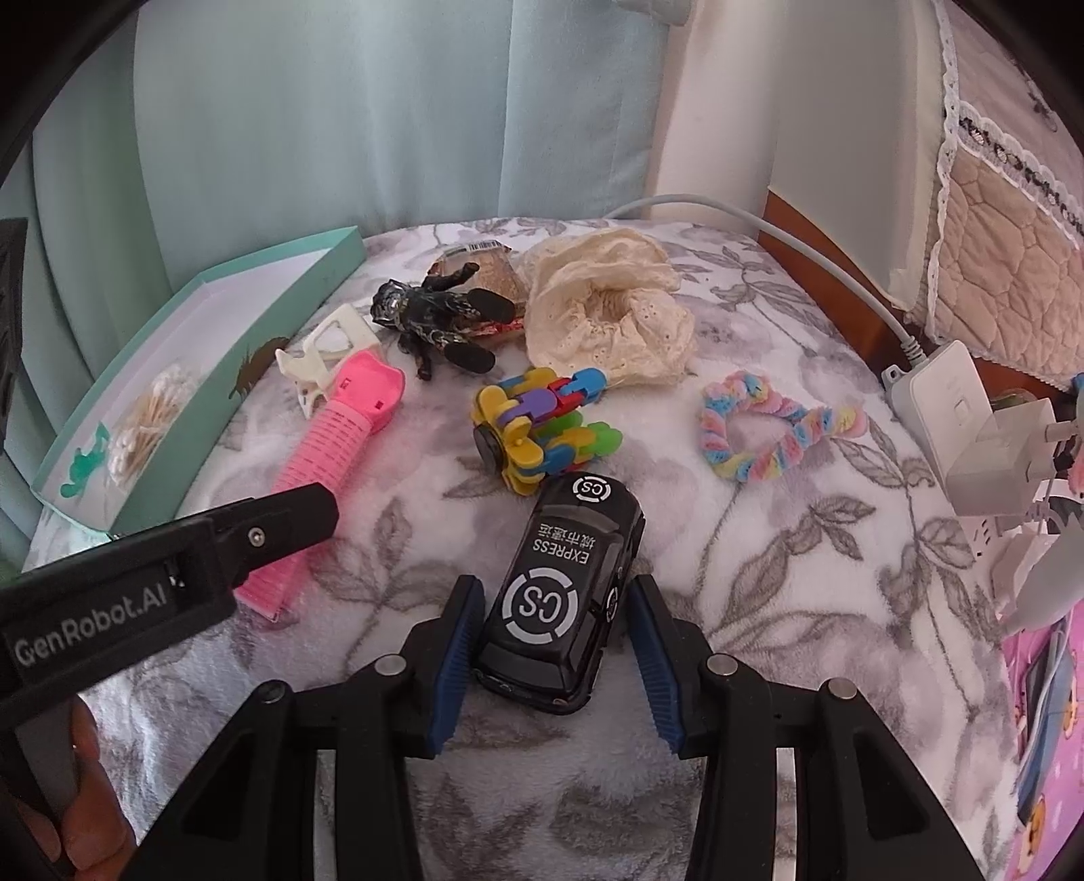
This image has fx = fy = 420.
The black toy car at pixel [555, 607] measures 30mm across.
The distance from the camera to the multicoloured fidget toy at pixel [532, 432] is 131mm.
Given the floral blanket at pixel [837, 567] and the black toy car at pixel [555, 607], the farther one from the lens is the floral blanket.
